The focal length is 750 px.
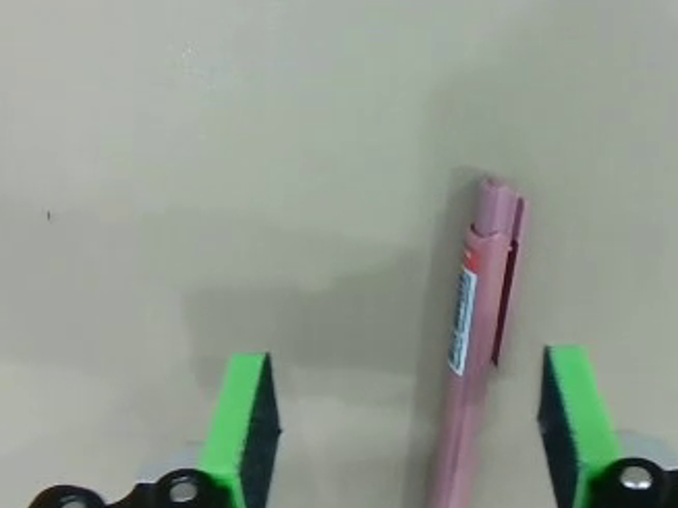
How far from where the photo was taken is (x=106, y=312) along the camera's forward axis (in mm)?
173

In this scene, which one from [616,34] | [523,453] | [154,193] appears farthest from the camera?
[523,453]

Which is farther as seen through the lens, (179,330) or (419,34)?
(179,330)

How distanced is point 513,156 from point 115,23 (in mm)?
86

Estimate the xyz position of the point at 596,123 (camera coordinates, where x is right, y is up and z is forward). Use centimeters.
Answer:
(5.3, 2.6, 14.7)

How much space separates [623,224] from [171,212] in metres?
0.098

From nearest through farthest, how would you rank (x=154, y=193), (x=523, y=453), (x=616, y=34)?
1. (x=616, y=34)
2. (x=154, y=193)
3. (x=523, y=453)

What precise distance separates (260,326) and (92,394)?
51 mm

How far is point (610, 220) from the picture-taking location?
6.15 inches

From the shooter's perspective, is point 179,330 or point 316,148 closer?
point 316,148

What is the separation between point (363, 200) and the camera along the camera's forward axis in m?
0.157

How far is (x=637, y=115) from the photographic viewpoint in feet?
0.478

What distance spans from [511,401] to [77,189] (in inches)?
4.41

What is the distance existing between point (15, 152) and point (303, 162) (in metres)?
0.065

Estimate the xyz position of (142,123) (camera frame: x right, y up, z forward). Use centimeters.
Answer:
(-4.2, 2.7, 15.3)

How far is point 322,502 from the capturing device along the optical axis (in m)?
0.195

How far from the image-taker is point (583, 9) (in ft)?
0.450

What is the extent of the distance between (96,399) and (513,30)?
0.438 ft

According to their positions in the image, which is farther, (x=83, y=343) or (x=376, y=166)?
(x=83, y=343)

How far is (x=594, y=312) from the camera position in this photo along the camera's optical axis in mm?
166

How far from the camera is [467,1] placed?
138 mm

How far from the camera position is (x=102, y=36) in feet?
0.477

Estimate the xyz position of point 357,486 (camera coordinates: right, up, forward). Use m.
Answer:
(0.004, -0.061, 0.192)
